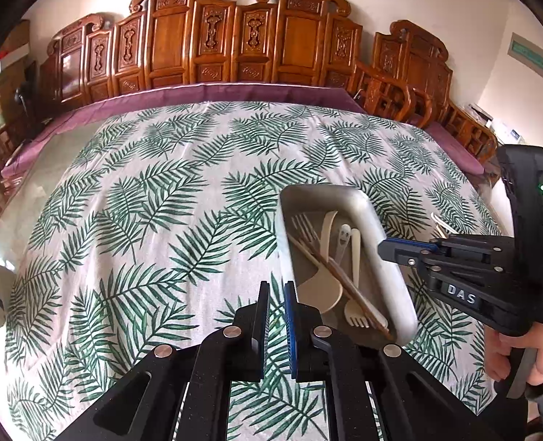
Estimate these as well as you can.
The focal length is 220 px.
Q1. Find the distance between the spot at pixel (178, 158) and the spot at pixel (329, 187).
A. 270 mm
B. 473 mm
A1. A

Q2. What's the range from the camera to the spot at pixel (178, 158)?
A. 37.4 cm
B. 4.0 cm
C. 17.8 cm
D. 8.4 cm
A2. A

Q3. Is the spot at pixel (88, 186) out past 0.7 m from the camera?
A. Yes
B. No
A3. B

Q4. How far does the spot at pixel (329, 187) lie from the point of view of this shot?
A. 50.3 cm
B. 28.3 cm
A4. B

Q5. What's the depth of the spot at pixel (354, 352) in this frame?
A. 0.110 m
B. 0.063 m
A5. B

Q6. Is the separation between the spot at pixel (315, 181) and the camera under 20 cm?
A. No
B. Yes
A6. A

